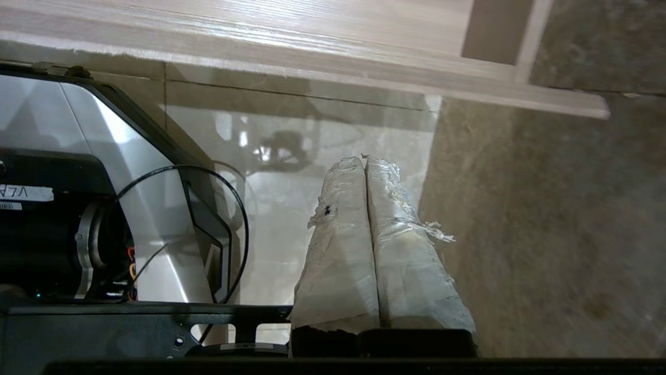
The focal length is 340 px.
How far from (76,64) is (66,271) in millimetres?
331

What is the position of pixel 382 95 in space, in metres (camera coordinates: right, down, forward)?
(0.086, -0.175, 0.627)

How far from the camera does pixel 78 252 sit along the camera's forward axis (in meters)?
0.480

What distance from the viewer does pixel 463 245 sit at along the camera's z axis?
0.571 metres

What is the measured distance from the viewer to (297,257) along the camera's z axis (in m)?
0.743

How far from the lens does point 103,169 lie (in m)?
0.407

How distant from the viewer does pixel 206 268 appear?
540mm

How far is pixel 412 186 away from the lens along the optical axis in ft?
2.397

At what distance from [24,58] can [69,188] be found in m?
0.282

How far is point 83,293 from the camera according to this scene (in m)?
0.509

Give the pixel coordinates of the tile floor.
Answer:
[546,235]

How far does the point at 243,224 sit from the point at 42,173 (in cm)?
34.5

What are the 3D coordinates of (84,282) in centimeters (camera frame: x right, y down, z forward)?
(-38.9, 14.4, 50.3)

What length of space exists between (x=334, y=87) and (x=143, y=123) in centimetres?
31.9

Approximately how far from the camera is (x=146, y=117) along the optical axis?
0.481 m
